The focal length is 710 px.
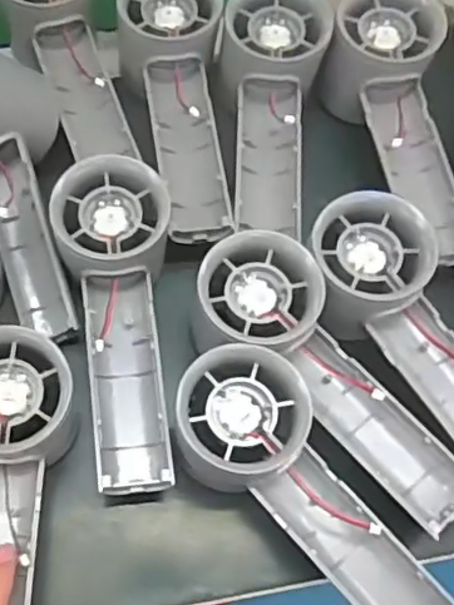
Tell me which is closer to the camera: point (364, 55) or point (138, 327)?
point (138, 327)

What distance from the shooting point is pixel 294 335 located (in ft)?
1.082

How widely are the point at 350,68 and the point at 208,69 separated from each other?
0.253ft

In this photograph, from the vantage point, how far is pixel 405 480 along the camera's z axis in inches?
13.28

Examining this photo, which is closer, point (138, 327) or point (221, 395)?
point (221, 395)

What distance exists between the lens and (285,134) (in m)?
0.409

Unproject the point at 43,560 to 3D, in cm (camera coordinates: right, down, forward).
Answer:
(-8.8, 12.3, 32.0)

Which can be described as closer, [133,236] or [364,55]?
[133,236]

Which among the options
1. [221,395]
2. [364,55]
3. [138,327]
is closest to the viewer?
[221,395]

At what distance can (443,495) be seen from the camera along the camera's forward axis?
0.335m

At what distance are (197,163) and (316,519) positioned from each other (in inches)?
7.75

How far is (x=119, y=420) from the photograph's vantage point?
32.7 centimetres

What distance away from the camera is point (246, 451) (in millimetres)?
305

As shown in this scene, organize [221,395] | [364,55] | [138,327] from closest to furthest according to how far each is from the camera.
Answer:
[221,395], [138,327], [364,55]

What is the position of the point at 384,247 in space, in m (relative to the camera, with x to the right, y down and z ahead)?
(0.074, -0.026, 0.359)

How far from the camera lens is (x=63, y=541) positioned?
0.325 meters

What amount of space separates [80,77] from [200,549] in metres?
0.267

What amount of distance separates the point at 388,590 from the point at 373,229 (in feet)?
0.547

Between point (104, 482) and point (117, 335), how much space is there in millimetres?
75

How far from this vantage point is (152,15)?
0.402 metres

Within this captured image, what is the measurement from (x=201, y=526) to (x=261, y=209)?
166mm

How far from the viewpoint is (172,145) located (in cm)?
39.4

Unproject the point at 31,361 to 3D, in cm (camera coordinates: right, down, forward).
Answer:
(-8.8, 2.7, 30.6)
